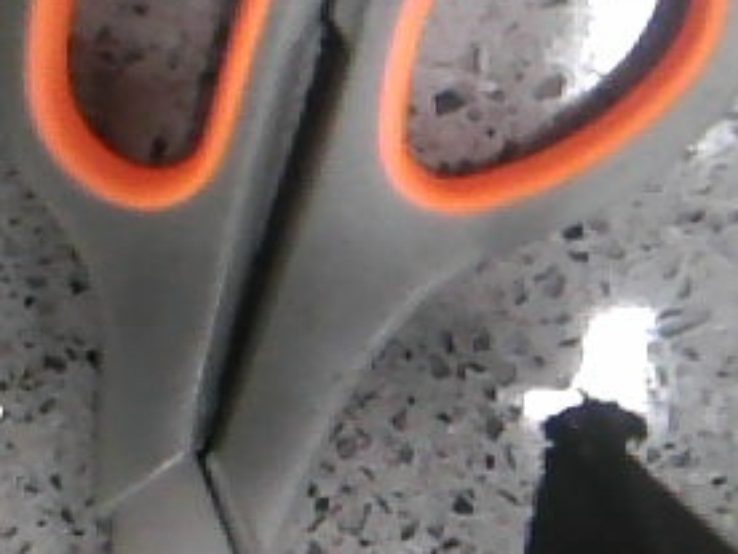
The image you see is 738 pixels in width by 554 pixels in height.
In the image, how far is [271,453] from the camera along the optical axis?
6.20 inches

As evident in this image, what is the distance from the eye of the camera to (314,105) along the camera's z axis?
0.483 ft

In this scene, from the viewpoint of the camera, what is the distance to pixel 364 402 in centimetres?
16.7

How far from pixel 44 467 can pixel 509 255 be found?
65 millimetres

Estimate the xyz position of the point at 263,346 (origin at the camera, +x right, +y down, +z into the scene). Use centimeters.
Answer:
(-1.2, 0.8, 15.3)

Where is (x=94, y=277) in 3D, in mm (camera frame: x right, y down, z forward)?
(-32, 0, 152)

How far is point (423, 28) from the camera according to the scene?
153 millimetres

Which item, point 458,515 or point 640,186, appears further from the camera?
point 458,515

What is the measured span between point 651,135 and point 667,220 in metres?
0.018

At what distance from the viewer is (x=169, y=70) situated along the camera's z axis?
0.154m

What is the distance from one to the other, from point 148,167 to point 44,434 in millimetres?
39

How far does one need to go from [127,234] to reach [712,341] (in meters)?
0.071

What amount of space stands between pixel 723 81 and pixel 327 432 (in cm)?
5.9

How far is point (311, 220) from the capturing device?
149 millimetres

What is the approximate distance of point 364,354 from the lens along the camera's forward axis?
154 millimetres

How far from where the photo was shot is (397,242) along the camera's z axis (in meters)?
0.149

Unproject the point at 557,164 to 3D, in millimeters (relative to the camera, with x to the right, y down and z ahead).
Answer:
(21, -12, 147)

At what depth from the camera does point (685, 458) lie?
167 mm

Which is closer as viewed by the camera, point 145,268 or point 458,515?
point 145,268
